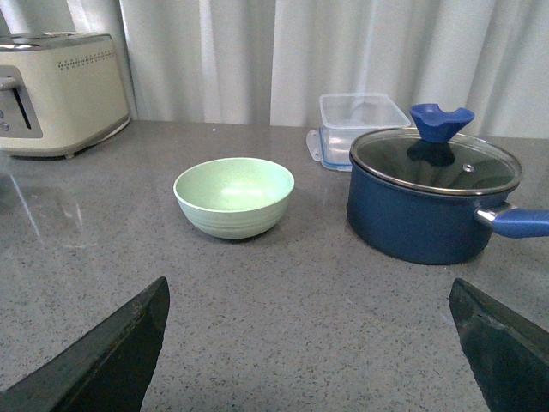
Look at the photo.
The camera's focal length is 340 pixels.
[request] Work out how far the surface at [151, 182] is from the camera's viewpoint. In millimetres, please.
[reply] Approximately 508 millimetres.
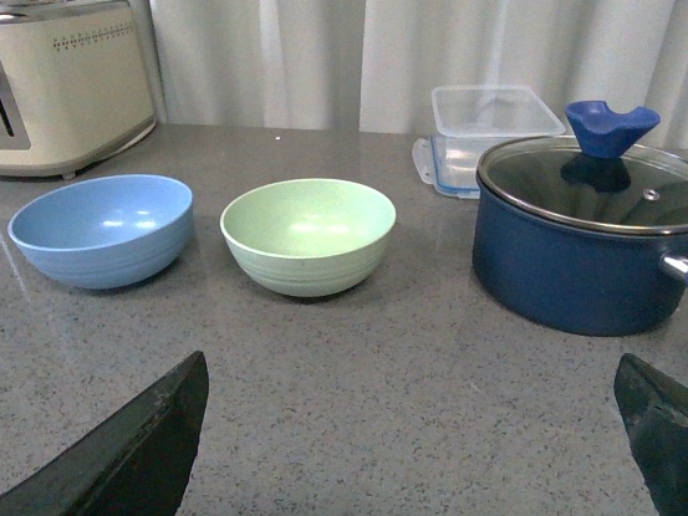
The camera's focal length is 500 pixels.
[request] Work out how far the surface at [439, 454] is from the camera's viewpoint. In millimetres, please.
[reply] Approximately 259 millimetres.
